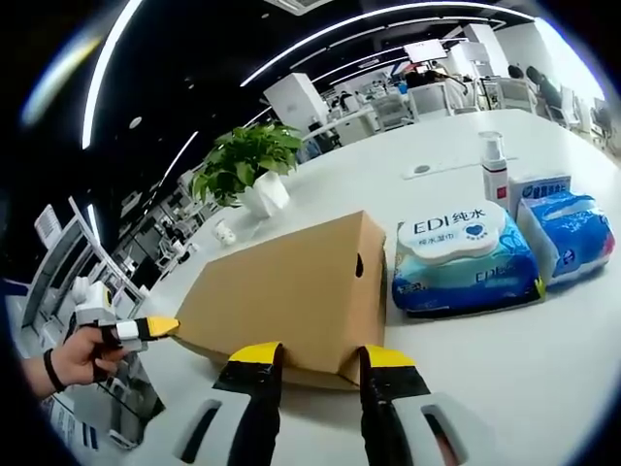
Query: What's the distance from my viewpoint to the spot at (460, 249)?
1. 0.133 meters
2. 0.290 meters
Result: 1
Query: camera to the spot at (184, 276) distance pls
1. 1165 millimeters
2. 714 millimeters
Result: 2
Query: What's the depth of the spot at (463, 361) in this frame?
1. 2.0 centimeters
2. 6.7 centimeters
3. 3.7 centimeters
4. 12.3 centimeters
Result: 4
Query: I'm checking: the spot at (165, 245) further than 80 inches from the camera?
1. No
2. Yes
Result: 2
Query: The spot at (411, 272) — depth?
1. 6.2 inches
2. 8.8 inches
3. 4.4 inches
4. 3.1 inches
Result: 1
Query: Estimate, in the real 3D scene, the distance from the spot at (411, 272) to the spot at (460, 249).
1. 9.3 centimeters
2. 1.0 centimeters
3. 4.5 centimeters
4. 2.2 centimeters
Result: 3
